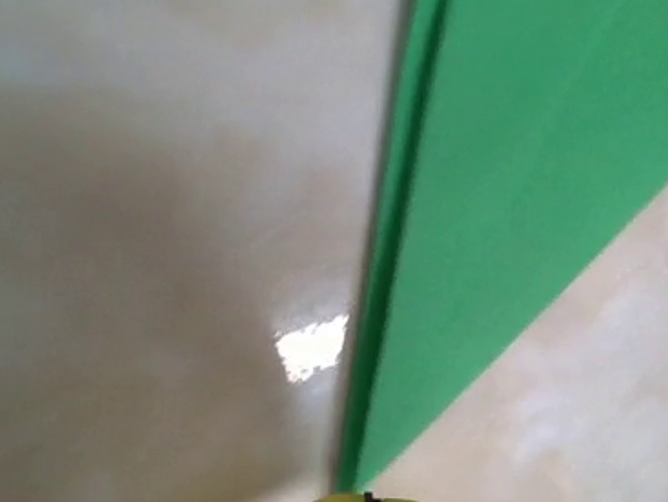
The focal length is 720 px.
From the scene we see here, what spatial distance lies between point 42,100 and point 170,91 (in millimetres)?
13

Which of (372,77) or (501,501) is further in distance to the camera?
(501,501)

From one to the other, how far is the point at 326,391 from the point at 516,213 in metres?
0.039

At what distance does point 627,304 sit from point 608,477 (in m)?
0.037

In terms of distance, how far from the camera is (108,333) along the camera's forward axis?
0.084 metres

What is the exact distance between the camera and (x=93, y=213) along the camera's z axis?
0.262ft

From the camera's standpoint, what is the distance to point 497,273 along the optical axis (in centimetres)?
10.9

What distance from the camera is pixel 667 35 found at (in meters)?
0.112

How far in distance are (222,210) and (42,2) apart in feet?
0.094

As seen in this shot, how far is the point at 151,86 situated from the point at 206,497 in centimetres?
5.4

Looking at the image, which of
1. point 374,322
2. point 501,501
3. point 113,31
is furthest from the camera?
point 501,501

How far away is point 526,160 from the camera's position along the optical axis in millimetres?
106

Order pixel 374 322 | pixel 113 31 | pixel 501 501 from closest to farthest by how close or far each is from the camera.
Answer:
1. pixel 113 31
2. pixel 374 322
3. pixel 501 501

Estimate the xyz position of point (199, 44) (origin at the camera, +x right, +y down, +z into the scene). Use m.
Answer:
(-0.015, -0.023, 0.080)

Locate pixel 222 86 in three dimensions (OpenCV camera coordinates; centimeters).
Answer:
(-1.3, -1.9, 8.3)

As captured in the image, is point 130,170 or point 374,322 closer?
point 130,170

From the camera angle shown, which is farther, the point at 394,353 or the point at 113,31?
the point at 394,353

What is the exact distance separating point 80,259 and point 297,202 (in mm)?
27

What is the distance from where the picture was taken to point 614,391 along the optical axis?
130mm

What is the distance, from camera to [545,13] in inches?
3.93

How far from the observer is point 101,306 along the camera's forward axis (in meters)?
0.083

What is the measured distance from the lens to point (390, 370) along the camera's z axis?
104 millimetres

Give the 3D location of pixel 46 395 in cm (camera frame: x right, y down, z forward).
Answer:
(-3.3, 1.7, 8.3)
